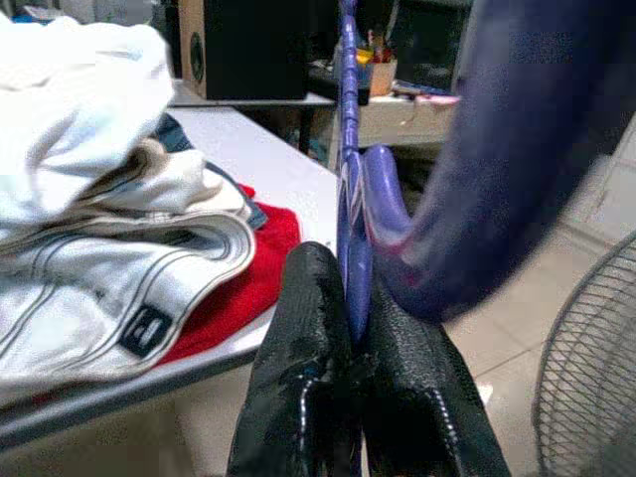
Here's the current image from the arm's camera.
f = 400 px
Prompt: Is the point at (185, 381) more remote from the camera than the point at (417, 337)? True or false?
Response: True

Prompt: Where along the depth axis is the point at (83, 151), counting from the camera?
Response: 0.229m

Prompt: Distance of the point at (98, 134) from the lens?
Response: 0.230m

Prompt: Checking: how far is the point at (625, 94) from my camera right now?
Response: 0.038m

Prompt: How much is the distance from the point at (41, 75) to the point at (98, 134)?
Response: 0.049m

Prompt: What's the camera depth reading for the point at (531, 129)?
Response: 0.040m

